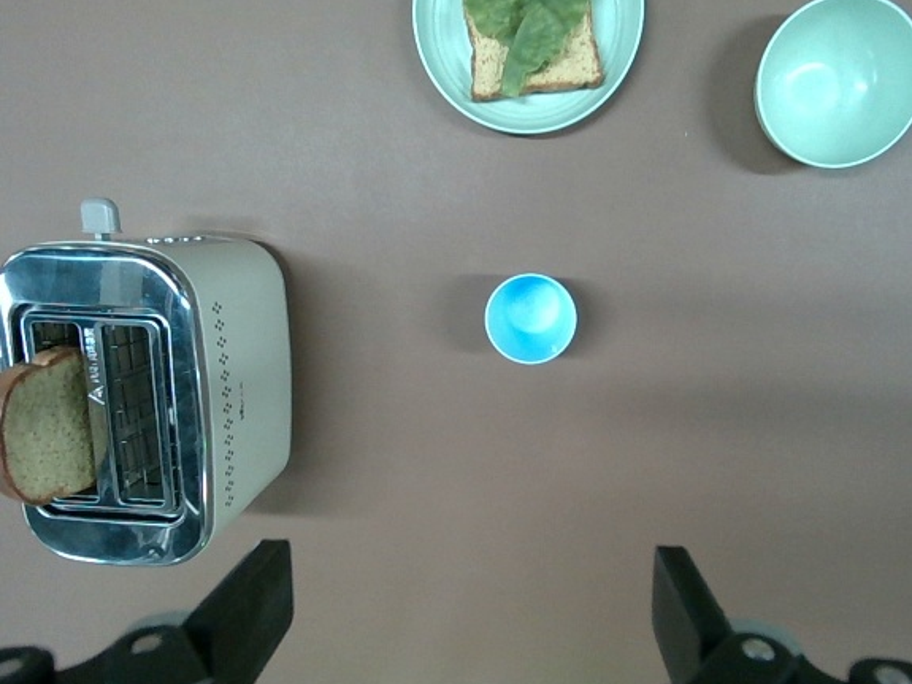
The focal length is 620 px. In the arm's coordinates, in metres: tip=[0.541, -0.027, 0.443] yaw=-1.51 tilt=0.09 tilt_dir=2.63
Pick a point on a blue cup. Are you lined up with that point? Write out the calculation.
Blue cup: pixel (530, 311)
Where the gripper would land: (524, 337)
Error right in the image ≈ 0.005 m
Error up in the image ≈ 0.024 m
Image right, in the arm's axes = (cos(yaw), sin(yaw)) = (cos(-1.51), sin(-1.51)) = (0.061, -0.998)
Image up, in the arm's axes = (-sin(yaw), cos(yaw)) = (0.998, 0.061)
Move = error right × image right + error up × image up = 0.005 × (0.061, -0.998) + 0.024 × (0.998, 0.061) = (0.024, -0.004) m
Goal = tip + move = (0.541, -0.027) + (0.024, -0.004) = (0.565, -0.031) m
Distance to move = √(0.024² + (-0.004)²) = 0.024 m
Lined up (within 0.02 m)? 0.024 ≥ 0.02, so no
